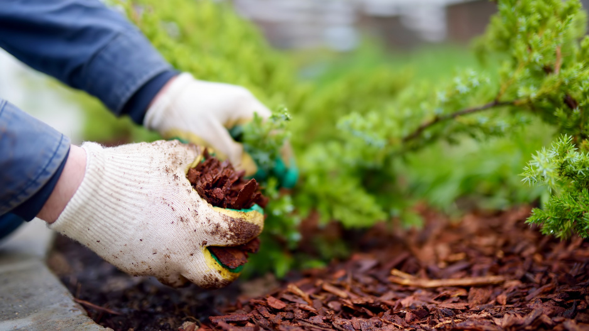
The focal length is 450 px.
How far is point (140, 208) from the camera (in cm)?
35.7
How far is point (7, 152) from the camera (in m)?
0.316
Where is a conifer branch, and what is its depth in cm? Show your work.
Pixel: (454, 116)
Edge pixels: (402, 140), (514, 100)
Apparent size = sqrt((514 - 402)**2 + (140 - 100)**2) = 119 px
Real size ~ 12.8 cm
Depth = focal length * real size / apparent size = 450 * 12.8 / 119 = 48.4 cm
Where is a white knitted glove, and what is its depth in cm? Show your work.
Pixel: (153, 214)
Edge pixels: (81, 182), (238, 274)
Apparent size = sqrt((238 - 81)**2 + (274 - 182)**2) = 182 px
Real size ~ 14.5 cm
Depth = focal length * real size / apparent size = 450 * 14.5 / 182 = 35.9 cm
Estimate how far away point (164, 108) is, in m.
0.472
